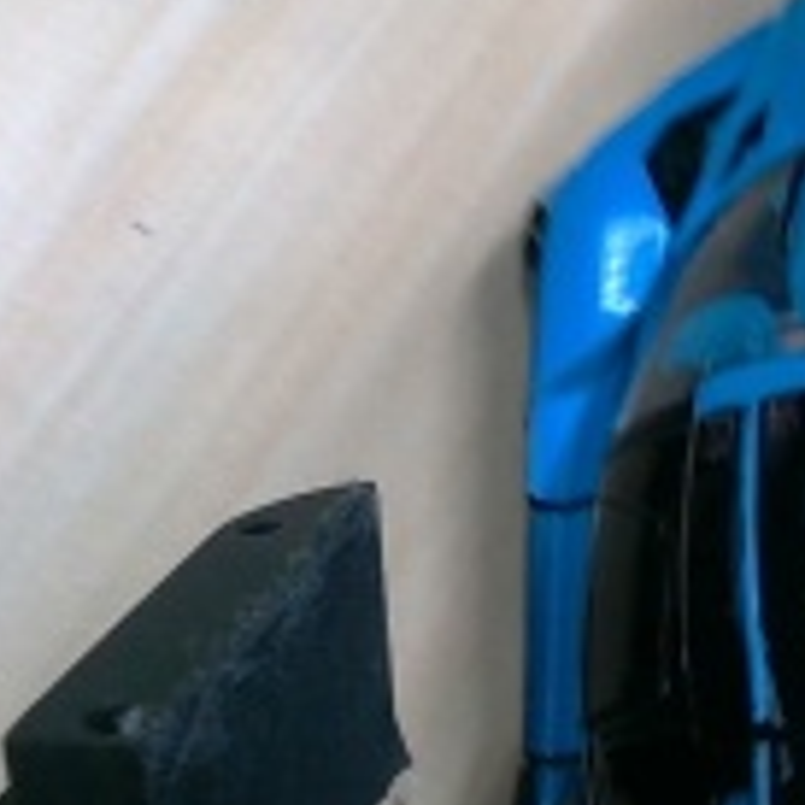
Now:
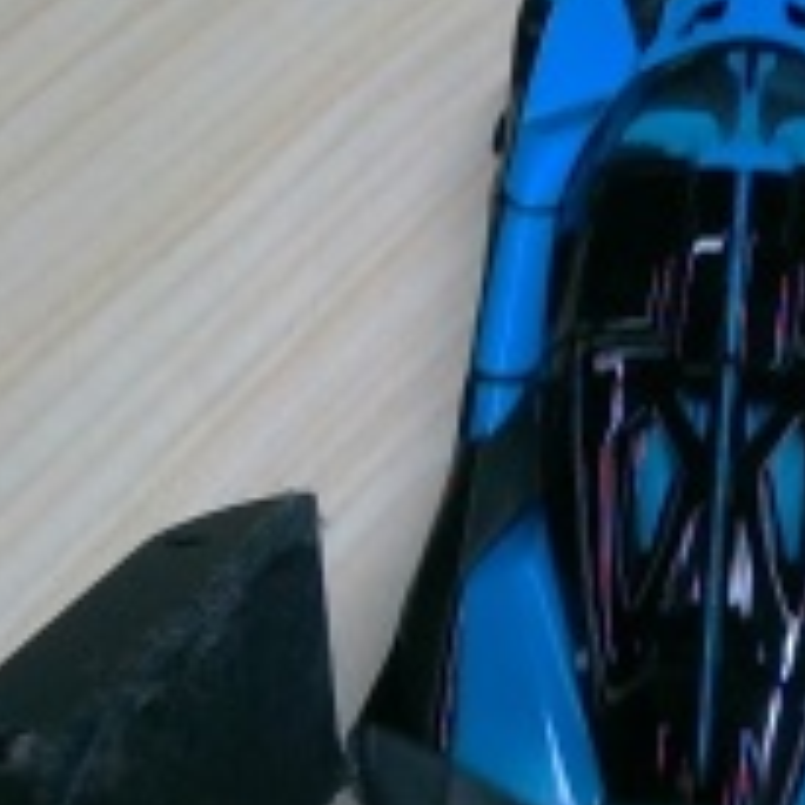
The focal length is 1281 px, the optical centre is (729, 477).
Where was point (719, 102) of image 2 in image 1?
moved
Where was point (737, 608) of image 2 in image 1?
moved
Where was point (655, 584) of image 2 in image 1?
moved
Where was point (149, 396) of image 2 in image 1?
out of view
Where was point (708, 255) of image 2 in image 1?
moved
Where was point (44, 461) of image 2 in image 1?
out of view
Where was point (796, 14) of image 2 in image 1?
moved
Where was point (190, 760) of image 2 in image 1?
on the gripper
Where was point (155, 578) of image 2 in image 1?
on the gripper
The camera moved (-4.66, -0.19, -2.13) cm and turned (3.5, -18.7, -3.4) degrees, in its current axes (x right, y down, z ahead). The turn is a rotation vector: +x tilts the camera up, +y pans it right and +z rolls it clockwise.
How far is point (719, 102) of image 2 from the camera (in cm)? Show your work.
In image 1: it moved, so can't triangulate
Estimated depth ≈ 16.8 cm
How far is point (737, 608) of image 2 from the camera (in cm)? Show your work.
In image 1: it moved, so can't triangulate
Estimated depth ≈ 13.2 cm
